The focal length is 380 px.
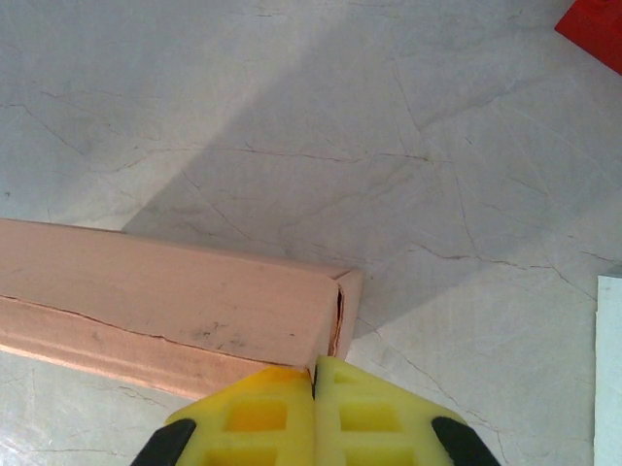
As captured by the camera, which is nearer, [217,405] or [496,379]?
[217,405]

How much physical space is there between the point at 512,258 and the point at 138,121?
22.9cm

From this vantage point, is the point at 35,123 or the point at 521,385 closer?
the point at 521,385

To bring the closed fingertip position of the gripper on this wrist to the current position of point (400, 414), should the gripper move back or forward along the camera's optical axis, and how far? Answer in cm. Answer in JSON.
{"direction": "back", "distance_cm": 2.7}

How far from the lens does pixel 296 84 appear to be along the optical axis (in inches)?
8.55

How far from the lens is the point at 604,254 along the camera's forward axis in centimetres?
18.4

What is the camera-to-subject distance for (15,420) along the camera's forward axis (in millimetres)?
246

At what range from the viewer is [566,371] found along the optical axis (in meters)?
0.185

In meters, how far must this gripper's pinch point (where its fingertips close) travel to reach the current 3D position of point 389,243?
0.123

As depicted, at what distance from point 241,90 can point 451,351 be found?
7.32 inches

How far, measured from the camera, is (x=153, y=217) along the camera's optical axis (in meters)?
0.232

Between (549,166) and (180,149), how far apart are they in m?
0.203

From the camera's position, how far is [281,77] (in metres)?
0.219

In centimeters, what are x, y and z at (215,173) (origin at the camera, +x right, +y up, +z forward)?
(-5.4, 3.6, 22.5)

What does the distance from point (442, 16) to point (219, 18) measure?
129 millimetres

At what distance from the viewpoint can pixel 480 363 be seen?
0.632 feet

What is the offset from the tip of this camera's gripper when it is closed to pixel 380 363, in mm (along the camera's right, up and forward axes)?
(38, -34, 110)

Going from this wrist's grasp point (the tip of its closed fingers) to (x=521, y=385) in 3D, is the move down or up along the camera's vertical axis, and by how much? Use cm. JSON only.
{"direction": "down", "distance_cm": 4.1}

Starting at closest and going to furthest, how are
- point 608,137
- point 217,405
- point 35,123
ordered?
point 217,405
point 608,137
point 35,123

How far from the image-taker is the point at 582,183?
0.612 feet

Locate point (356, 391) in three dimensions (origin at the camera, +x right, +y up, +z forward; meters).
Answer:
(0.009, -0.030, 0.072)

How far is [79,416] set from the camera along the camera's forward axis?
0.237m

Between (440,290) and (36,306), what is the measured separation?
17.2cm

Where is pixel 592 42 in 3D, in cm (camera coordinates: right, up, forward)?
(13.7, 9.2, 18.1)

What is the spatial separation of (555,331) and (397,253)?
85 mm

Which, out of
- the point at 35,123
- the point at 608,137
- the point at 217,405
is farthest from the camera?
the point at 35,123

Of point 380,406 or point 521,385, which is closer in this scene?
point 380,406
